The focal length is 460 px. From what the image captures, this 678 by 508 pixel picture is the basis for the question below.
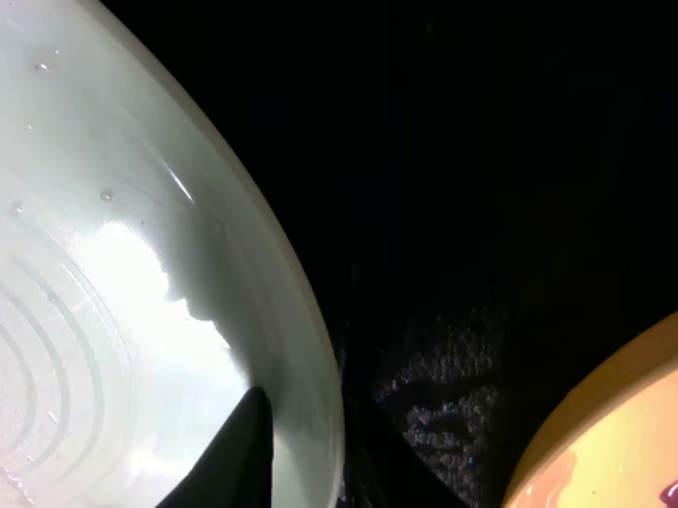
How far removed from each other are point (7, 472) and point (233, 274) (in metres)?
0.08

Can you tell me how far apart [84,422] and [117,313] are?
31 mm

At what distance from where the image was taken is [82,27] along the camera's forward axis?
6.0cm

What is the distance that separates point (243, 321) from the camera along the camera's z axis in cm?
8.2

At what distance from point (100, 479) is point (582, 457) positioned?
4.10 inches

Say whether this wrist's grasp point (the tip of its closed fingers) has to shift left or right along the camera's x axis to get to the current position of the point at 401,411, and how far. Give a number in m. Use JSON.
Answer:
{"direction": "right", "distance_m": 0.022}

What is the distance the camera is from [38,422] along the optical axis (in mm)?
93

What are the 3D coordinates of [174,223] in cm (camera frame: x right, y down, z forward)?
(-2.8, -0.5, 7.4)

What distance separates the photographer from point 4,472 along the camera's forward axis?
9.9 cm

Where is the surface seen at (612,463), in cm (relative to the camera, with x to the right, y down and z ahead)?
(5.4, 4.2, 9.7)

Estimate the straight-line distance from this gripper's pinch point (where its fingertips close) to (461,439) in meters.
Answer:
0.04

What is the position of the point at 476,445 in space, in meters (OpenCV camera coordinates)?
(0.029, 0.040, 0.100)

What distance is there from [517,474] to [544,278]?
4.7 centimetres

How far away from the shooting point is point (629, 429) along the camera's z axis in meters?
0.09

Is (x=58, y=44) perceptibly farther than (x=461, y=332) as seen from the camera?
No

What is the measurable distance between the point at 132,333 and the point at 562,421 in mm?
85

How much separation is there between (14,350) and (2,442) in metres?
0.03

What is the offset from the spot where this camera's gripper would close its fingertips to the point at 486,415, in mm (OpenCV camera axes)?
(39, -2, 2)

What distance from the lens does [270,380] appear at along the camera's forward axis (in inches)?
3.47

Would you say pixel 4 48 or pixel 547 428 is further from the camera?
pixel 547 428

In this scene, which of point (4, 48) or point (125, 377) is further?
point (125, 377)

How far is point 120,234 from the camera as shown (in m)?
0.07

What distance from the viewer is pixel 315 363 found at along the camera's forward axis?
0.09 metres

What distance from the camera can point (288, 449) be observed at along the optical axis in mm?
95
